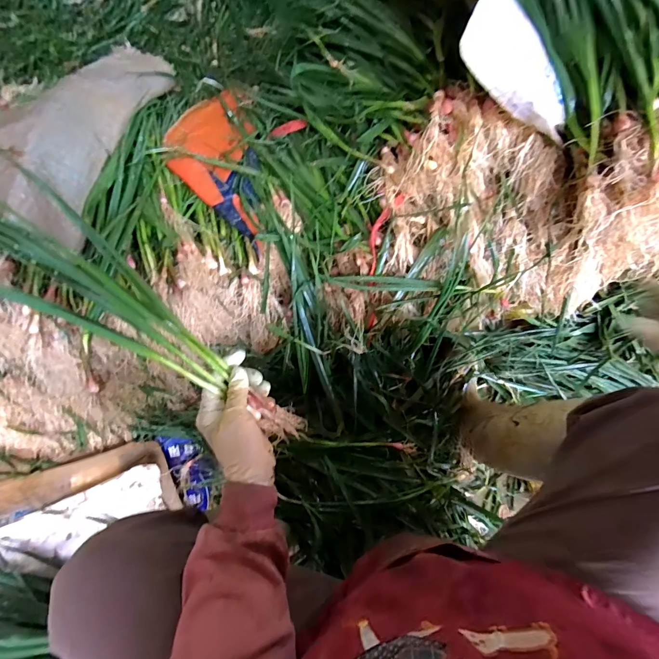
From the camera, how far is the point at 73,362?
50.6cm

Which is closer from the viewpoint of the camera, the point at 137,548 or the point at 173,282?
the point at 137,548

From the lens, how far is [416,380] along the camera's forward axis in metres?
0.66

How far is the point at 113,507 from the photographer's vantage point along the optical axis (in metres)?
0.70

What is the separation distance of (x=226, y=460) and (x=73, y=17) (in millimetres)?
1585

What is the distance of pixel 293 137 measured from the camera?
2.085ft

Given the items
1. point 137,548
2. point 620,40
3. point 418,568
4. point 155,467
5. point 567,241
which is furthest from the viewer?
point 155,467

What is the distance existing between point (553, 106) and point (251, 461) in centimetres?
54.9

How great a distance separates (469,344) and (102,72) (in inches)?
32.13

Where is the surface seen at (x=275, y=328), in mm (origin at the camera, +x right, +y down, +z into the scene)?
(-91, -1, 618)

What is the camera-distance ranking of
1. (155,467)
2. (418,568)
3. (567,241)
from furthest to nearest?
(155,467) → (567,241) → (418,568)

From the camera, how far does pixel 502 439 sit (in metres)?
0.56

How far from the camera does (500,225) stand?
0.54 m

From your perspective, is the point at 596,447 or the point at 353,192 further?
the point at 353,192

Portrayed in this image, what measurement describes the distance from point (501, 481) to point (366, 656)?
0.62 m

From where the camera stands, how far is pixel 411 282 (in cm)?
55.1

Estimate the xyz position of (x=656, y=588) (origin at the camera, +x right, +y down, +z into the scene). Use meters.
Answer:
(0.307, 0.242, 0.341)

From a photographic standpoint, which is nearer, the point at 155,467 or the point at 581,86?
the point at 581,86

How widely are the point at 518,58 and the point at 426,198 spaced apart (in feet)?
0.61

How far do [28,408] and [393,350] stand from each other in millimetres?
658

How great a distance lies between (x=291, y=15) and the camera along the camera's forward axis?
1261 millimetres

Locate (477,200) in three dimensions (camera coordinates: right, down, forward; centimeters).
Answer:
(21.1, -18.5, 52.1)

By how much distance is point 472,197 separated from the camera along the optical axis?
1.691 ft
